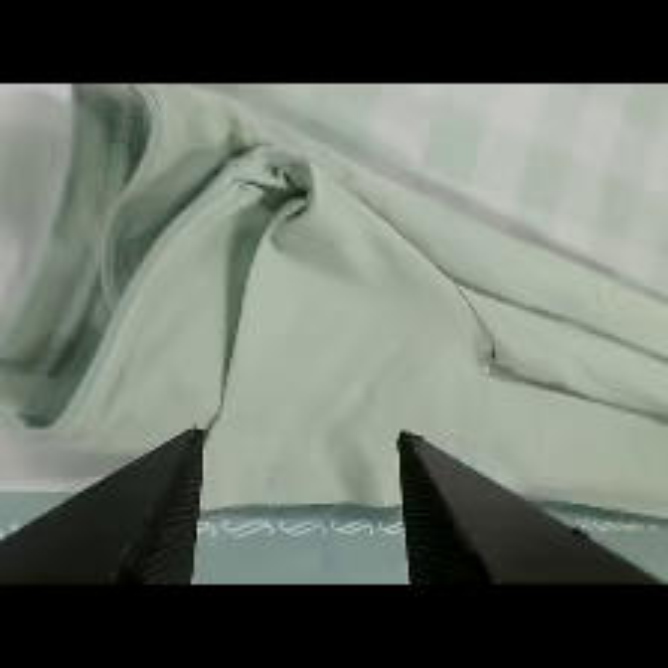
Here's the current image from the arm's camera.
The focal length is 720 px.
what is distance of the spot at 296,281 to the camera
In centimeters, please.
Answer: Seen from the camera, the spot at 296,281 lies at a depth of 37 centimeters.
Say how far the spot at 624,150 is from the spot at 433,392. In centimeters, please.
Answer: The actual distance between the spot at 624,150 and the spot at 433,392 is close to 21 centimeters.
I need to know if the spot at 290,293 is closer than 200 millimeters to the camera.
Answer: no
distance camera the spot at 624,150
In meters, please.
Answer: The depth of the spot at 624,150 is 0.48 meters.
